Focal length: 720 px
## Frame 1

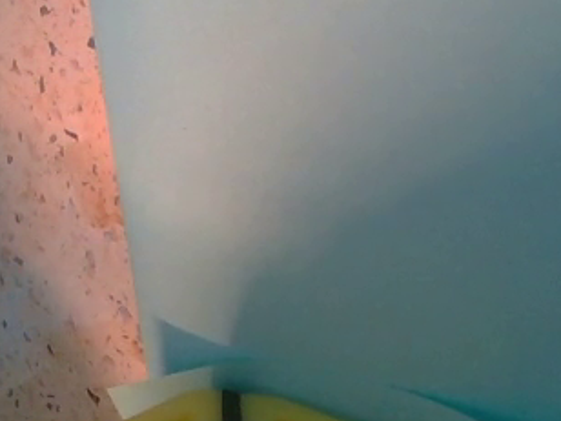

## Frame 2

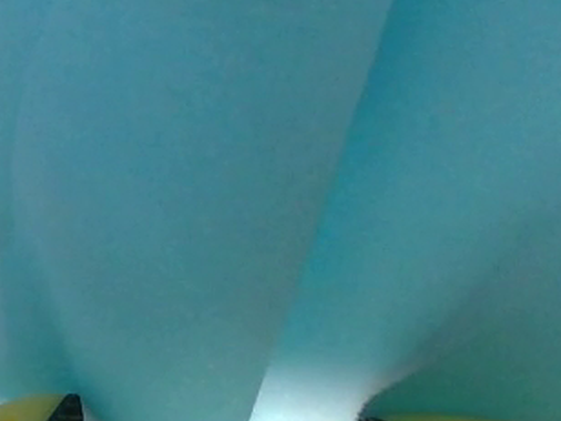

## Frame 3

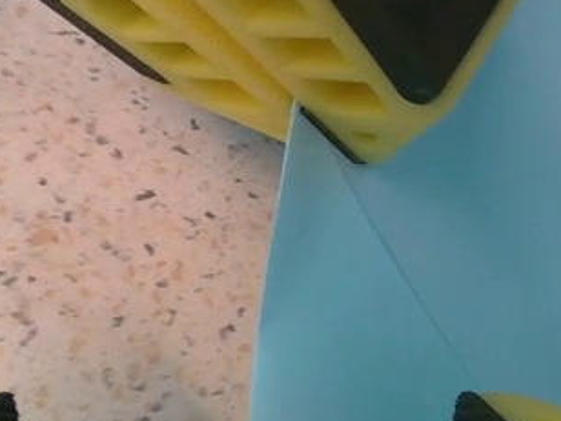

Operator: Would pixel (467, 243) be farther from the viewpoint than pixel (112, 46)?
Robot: yes
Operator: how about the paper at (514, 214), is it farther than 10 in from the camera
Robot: no
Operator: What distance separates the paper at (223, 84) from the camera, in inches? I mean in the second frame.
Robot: I'd estimate 3.0 in.
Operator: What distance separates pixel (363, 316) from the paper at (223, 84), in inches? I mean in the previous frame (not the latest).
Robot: Close to 1.2 in.
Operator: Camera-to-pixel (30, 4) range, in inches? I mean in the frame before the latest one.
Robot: Approximately 3.0 in.
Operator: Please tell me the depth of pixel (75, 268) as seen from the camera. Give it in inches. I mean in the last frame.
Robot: Estimated at 5.9 in.
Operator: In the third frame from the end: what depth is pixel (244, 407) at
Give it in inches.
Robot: It's roughly 3.3 in from the lens.
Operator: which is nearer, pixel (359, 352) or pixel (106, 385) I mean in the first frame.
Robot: The nearer one is pixel (359, 352).
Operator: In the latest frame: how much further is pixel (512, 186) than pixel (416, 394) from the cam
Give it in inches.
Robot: The gap is 1.1 in.
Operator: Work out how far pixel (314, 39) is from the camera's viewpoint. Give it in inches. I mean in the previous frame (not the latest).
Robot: 2.8 in, roughly.
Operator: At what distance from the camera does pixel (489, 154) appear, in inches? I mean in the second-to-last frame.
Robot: I'd estimate 2.8 in.
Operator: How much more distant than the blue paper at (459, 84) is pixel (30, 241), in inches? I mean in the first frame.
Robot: 2.0 in farther.
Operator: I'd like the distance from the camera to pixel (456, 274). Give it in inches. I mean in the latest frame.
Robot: 6.4 in from the camera.
